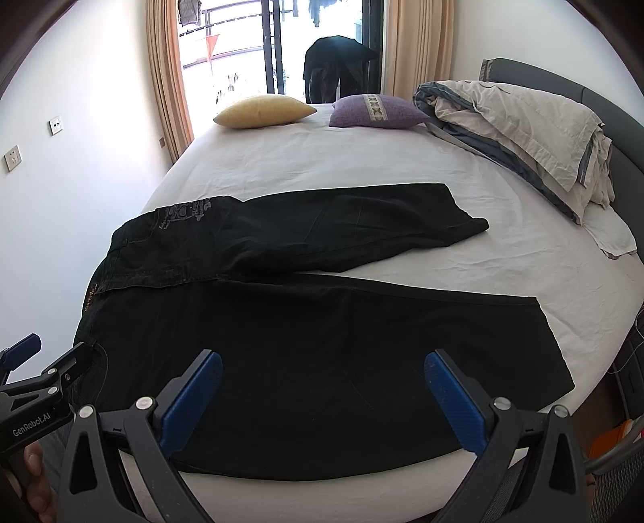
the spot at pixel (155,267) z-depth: 284 millimetres
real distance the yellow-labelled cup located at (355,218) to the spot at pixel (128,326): No yellow-labelled cup visible
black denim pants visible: Y
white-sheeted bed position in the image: (322,161)
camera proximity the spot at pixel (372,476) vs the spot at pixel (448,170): The spot at pixel (372,476)
